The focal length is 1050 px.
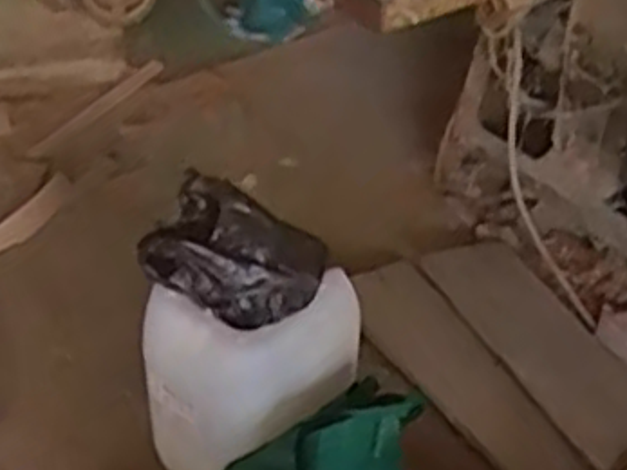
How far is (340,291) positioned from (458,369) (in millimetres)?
399

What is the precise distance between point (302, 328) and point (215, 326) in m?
0.120

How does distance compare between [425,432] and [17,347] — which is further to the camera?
[17,347]

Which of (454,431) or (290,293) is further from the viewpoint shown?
(454,431)

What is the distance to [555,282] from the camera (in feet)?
6.742

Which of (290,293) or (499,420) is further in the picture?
(499,420)

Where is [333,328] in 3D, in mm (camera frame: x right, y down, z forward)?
(28, 131, 1479)

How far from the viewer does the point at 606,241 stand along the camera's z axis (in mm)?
2013

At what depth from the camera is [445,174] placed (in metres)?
2.257

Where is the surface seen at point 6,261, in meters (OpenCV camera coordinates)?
(-0.630, 0.053, 2.105)

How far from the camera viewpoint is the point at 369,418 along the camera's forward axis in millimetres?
1465

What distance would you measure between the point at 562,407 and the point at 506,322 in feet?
0.565

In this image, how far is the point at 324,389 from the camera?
4.998 feet

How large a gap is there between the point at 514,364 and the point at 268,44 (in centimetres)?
136.2

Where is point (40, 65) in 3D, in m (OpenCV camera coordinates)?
(-0.691, -0.429, 2.615)

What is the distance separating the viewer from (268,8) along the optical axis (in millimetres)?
2738

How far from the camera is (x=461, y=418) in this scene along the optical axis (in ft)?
5.761

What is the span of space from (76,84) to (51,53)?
0.127 metres

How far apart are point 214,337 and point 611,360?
26.79 inches

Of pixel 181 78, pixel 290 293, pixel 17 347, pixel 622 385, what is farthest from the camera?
pixel 181 78

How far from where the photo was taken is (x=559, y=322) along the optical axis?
1764 millimetres

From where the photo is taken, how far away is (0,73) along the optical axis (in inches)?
101.01

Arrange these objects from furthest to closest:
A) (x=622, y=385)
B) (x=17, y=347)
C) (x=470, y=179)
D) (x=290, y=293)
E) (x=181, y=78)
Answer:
(x=181, y=78), (x=470, y=179), (x=17, y=347), (x=622, y=385), (x=290, y=293)
